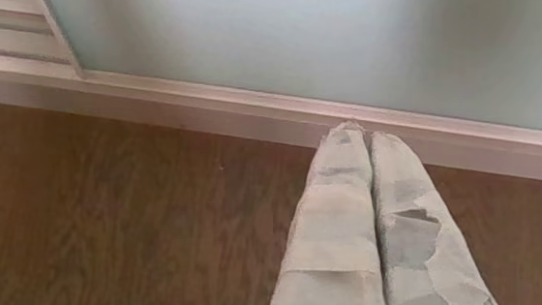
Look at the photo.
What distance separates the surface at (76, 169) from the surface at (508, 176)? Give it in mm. Approximately 573 mm
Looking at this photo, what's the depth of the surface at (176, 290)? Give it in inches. Approximately 29.5 in
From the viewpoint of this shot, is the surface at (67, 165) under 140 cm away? Yes
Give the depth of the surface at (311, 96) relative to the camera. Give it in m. Approximately 0.767 m
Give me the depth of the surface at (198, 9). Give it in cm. Approximately 66.6 cm
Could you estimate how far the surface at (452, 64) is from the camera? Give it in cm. Approximately 65.3 cm
